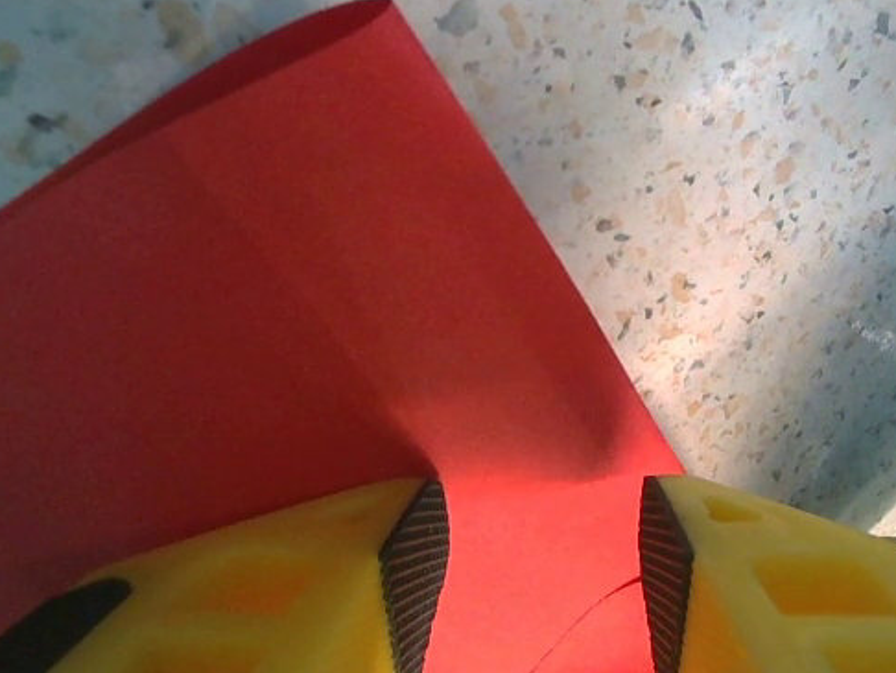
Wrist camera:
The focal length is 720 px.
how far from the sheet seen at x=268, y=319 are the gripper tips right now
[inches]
1.8
